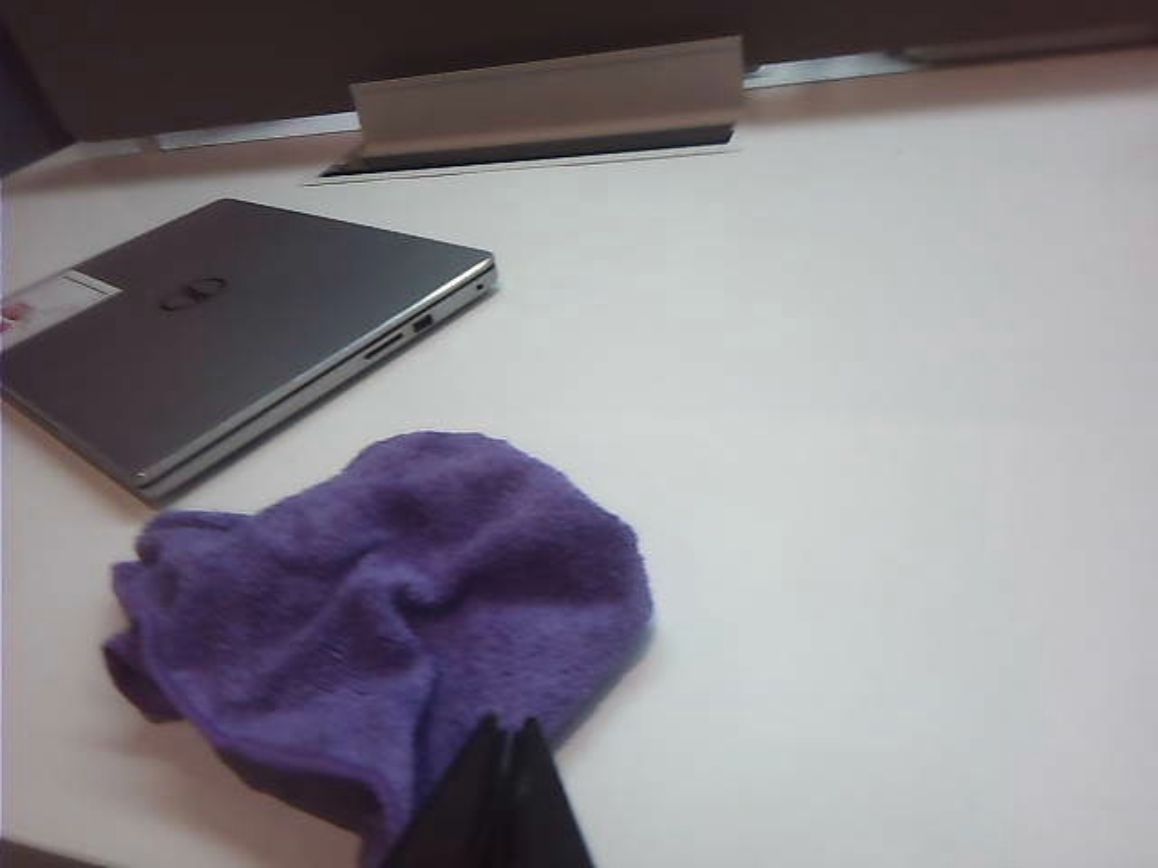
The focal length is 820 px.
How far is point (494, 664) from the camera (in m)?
0.236
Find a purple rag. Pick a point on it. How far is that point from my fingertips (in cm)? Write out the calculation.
Where the fingertips would meet: pixel (512, 751), depth ≈ 9.6 cm
Purple rag: pixel (389, 617), depth ≈ 24.3 cm
Ahead = object depth − fingertip depth = 24.3 − 9.6 = 14.7 cm
Right of the fingertips ≈ -5.0 cm
Down from the fingertips ≈ 1.8 cm
Straight-line distance = √(ahead² + right² + down²) = √(14.7² + (-5.0)² + 1.8²) = 15.6 cm
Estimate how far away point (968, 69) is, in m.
0.678
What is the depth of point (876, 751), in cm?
21.9
